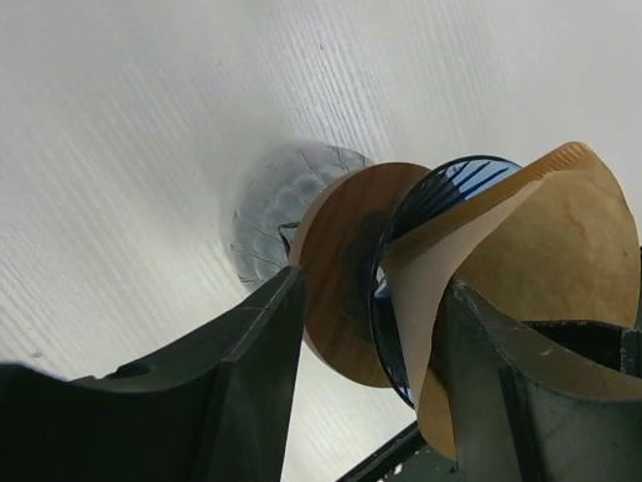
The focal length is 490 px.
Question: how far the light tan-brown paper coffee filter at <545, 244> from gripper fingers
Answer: approximately 66 millimeters

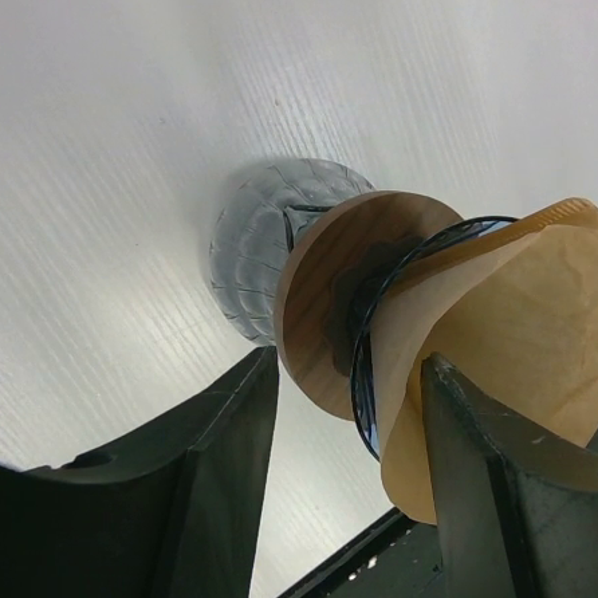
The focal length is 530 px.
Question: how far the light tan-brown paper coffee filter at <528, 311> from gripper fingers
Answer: approximately 74 millimeters

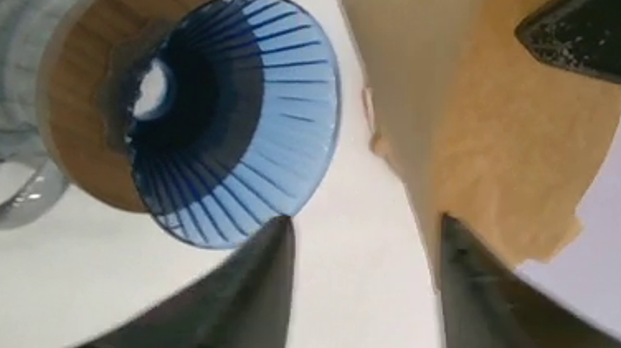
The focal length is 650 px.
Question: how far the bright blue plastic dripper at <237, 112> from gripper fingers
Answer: approximately 155 millimeters

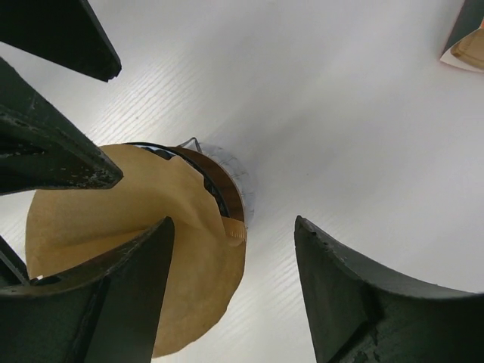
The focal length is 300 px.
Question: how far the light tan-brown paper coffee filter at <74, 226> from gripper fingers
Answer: approximately 77 millimeters

